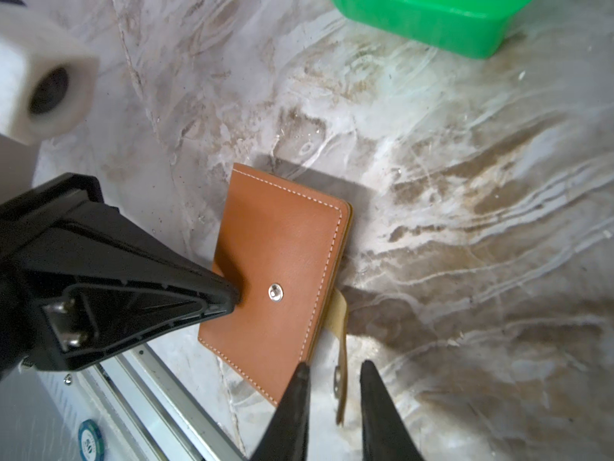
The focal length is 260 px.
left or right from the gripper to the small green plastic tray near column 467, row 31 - Right
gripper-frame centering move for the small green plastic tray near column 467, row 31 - Right 0.044 m, then up 0.105 m
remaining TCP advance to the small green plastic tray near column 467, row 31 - 0.044 m
